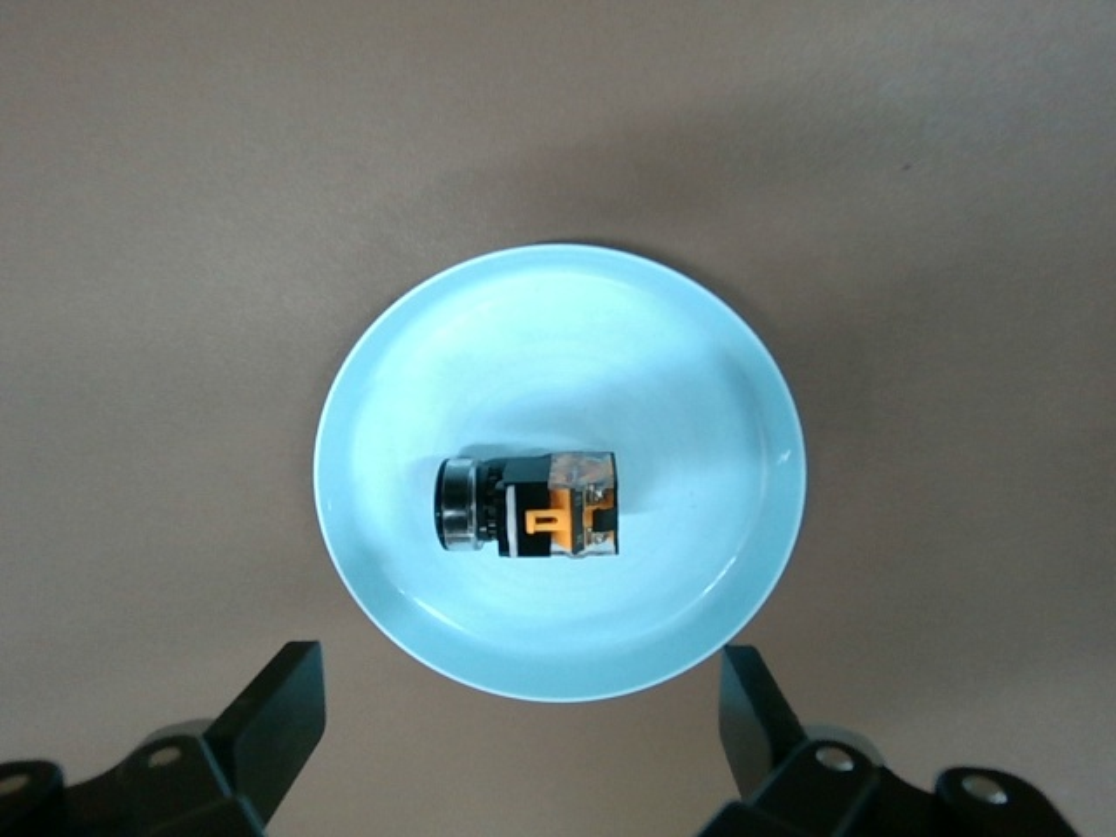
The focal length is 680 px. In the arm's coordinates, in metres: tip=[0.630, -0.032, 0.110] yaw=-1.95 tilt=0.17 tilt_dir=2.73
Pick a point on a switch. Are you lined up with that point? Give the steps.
Switch: pixel (532, 506)
Where the gripper would land: (535, 541)
Error right in the picture ≈ -0.001 m
Error up in the picture ≈ 0.014 m
Picture right, in the arm's axes = (cos(yaw), sin(yaw)) = (cos(-1.95), sin(-1.95)) = (-0.370, -0.929)
Picture up, in the arm's axes = (-sin(yaw), cos(yaw)) = (0.929, -0.370)
Move = error right × picture right + error up × picture up = -0.001 × (-0.370, -0.929) + 0.014 × (0.929, -0.370) = (0.013, -0.004) m
Target = tip + move = (0.630, -0.032) + (0.013, -0.004) = (0.643, -0.036) m
Length of the move = √(0.013² + (-0.004)²) = 0.014 m
Lined up (within 0.02 m)? 0.014 < 0.02, so yes
